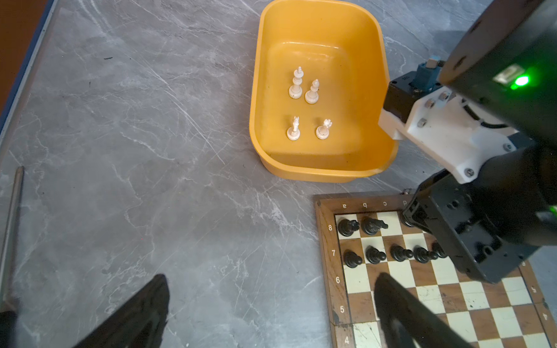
- What is the Euclidean distance between the surface at <435, 14> and the surface at <254, 86> in m?
- approx 0.410 m
- Does the surface at <254, 86> appear deeper in the image than the surface at <435, 26>? (yes/no)
- No
- For this image, determine the depth of the surface at <123, 329>. (Unit: m)
- 0.068 m or so.
